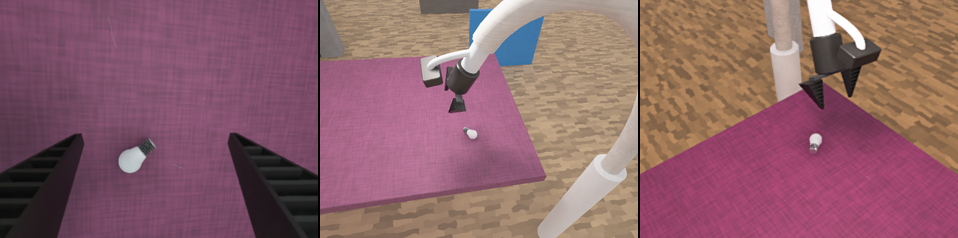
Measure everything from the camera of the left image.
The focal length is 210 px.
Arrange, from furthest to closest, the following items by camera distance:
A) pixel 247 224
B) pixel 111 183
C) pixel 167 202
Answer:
1. pixel 247 224
2. pixel 167 202
3. pixel 111 183

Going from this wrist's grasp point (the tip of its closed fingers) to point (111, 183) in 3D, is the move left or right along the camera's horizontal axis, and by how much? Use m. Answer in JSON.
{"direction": "left", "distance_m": 0.060}

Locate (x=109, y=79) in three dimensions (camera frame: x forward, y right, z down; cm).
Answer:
(25.2, -5.8, -4.6)

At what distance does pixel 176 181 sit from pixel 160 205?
41mm

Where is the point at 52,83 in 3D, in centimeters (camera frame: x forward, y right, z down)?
(24.1, -12.0, -3.9)

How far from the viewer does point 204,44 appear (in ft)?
0.876

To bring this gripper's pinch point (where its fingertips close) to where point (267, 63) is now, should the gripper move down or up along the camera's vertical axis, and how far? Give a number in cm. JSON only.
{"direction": "up", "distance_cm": 8.3}

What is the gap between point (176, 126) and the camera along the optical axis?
11.01 inches

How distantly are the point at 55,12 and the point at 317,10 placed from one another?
33.3 centimetres

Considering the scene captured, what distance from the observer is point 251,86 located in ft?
0.954

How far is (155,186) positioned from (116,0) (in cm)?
23.3

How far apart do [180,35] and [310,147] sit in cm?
26.3

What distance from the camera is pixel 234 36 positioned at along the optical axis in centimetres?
27.3

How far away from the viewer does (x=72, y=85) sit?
0.245 meters

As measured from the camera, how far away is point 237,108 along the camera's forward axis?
0.293 metres

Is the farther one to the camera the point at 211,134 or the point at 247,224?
the point at 247,224

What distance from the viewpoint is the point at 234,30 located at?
27.1 centimetres

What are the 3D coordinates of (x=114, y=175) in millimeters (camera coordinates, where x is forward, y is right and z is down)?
(275, -57, 72)

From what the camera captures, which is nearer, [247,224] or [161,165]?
[161,165]

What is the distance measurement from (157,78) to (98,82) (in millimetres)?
70

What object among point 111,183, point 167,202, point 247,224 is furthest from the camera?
point 247,224

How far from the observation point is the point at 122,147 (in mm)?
270

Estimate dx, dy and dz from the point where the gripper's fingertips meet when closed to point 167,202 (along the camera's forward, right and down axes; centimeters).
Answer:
(19.6, 1.3, 10.7)

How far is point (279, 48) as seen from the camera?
11.36 inches

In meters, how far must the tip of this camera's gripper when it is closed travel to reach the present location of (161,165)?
0.191

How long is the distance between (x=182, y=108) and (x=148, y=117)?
0.046 meters
